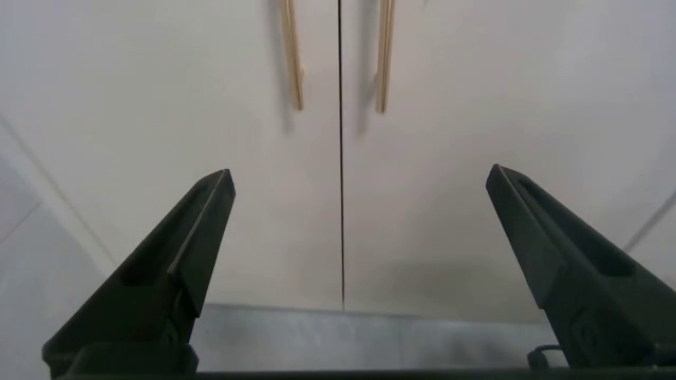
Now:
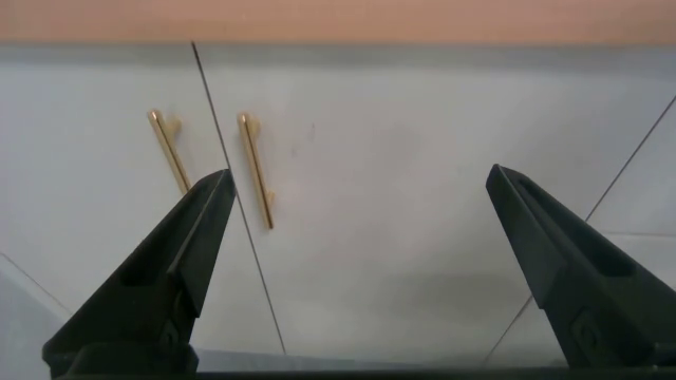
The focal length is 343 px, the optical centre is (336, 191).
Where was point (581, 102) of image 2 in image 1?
out of view
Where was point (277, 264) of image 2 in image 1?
[365, 205]
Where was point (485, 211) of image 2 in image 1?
[648, 115]
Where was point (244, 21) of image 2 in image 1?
out of view
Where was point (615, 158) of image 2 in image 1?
out of view
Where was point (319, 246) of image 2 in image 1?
[425, 175]
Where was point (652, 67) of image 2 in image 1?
out of view
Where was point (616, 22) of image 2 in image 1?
out of view
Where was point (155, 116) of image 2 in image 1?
out of view
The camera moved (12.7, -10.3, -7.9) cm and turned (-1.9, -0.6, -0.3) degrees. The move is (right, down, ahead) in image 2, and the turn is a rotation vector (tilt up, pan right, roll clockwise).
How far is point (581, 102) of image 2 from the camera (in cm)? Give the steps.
In image 1: out of view, so can't triangulate
Estimated depth ≈ 28.3 cm
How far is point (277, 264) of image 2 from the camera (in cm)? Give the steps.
In image 1: (365, 205)
Lens distortion: small
With the camera's turn undone = (365, 205) rotated by (1.9, 0.6, 0.3) degrees = (369, 194)
Disparity in x = 369 - 277 = 92 px
Pixels from centre = 369 - 336 = 33 px
Depth = (focal length * move right - pixels from centre * move ahead) / disparity = (343 * 12.7 - 33 * (-7.9)) / 92 = (4356.1 - (-260.7)) / 92 = 4616.8 / 92 = 50.2 cm
